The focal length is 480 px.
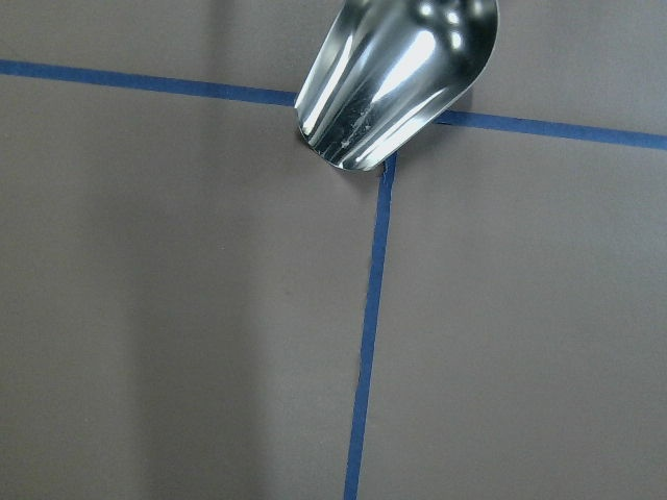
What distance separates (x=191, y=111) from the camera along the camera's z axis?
1.114ft

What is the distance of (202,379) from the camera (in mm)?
355

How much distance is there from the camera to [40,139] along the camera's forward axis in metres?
0.338

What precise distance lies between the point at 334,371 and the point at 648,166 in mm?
275

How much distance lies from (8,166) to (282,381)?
0.249m

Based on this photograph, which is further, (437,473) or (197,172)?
(437,473)

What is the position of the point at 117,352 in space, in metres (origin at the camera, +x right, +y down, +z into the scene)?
(-0.159, 0.076, 0.352)

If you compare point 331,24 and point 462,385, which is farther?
point 462,385

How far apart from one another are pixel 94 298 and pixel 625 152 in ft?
1.310

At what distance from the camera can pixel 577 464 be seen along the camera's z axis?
1.204ft

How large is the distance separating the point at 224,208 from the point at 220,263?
0.129 feet

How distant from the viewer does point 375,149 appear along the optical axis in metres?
0.328

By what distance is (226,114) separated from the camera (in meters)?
0.340

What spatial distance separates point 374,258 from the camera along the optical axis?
13.82 inches

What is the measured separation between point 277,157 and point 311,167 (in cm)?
2.5

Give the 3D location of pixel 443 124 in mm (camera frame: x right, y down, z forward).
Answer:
(78, -89, 344)

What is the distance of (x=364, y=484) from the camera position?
36.5 cm

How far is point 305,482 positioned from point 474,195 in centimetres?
24.9

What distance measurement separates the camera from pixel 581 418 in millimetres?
364

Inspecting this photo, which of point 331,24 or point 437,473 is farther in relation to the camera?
point 437,473

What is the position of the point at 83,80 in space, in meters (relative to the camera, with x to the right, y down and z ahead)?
(-0.175, -0.117, 0.336)
